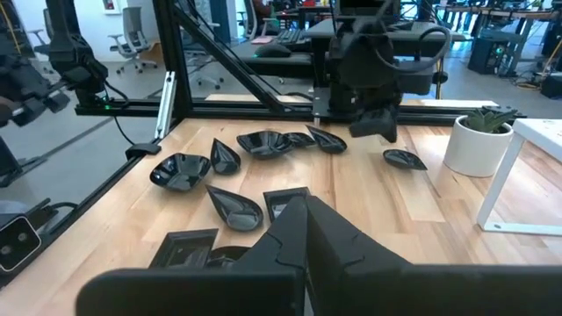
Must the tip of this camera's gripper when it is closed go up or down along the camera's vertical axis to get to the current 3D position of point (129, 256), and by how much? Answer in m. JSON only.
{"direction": "down", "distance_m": 0.089}

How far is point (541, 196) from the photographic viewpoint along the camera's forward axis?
0.395m

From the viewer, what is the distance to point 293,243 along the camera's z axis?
6.8cm

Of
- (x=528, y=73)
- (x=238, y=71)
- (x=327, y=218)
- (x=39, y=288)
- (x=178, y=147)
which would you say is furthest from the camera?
(x=528, y=73)

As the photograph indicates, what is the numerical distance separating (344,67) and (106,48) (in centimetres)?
515.2

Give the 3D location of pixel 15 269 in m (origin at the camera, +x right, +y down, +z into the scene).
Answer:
(-0.272, 0.113, 0.293)

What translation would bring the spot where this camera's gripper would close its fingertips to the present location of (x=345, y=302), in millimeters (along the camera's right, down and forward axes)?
(4, 12, -49)

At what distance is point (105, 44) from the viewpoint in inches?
171.22

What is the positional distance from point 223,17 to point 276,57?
432.8cm

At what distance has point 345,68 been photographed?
1.117 ft

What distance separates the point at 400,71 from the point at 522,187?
0.847 feet

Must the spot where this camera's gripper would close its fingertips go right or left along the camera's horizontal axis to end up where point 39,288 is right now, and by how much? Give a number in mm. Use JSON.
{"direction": "left", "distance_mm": 250}

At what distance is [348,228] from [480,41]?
493.7 centimetres

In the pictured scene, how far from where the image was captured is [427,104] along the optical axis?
2.303 ft

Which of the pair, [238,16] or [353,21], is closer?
[353,21]

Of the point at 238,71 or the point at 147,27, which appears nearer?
the point at 238,71

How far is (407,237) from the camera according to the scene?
33.4cm

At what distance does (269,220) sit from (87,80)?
595 mm

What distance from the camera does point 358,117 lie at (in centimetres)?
42.4

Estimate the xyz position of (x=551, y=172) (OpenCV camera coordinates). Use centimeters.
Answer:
(43.0, 1.9, 44.4)

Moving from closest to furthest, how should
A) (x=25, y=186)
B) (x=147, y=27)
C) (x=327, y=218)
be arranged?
(x=327, y=218) < (x=25, y=186) < (x=147, y=27)

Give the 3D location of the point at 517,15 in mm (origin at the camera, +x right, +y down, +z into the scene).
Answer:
(2955, -1790, 3491)

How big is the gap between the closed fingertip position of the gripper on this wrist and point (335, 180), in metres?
0.336

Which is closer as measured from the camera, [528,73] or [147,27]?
[528,73]

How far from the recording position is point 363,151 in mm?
515

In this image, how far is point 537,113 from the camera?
2.789 meters

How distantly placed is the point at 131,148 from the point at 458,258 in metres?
0.530
